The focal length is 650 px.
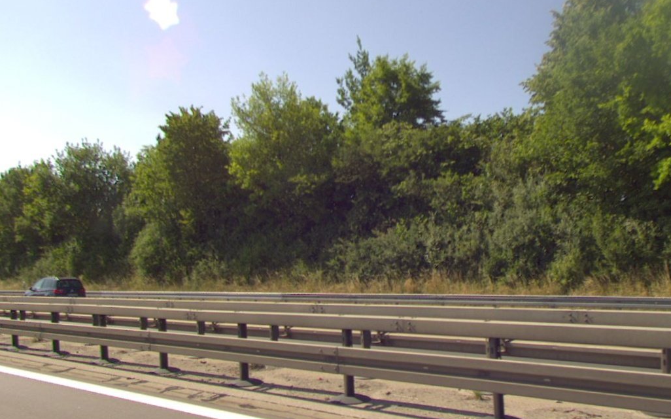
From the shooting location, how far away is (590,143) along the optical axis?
23.5m

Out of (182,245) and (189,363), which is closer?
(189,363)

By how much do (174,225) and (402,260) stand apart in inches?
814

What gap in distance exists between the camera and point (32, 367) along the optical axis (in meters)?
11.8

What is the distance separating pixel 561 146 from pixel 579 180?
1.57 m

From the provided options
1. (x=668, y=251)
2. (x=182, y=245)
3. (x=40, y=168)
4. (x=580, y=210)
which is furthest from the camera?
(x=40, y=168)

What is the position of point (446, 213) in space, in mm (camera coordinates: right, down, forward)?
(4916, 188, 28991)

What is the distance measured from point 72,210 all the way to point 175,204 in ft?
38.1

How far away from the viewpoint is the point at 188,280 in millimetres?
41077

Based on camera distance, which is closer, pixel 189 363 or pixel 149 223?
pixel 189 363

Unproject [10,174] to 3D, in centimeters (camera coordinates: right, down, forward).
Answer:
(-3210, -332, 6560)

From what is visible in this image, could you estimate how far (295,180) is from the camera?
33682 millimetres

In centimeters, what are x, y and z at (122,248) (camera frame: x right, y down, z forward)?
(-1580, 280, 4869)

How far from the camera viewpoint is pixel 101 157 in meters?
56.3

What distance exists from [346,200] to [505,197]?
388 inches

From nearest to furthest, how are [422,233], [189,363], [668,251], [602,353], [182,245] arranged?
[602,353] < [189,363] < [668,251] < [422,233] < [182,245]

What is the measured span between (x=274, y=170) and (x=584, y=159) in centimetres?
1700

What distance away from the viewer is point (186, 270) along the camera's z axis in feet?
136

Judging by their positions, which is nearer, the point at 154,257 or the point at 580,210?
the point at 580,210

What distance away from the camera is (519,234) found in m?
25.6

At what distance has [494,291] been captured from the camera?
25.3 metres

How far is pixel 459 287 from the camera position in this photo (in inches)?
1038

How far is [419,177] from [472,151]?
2.88 m
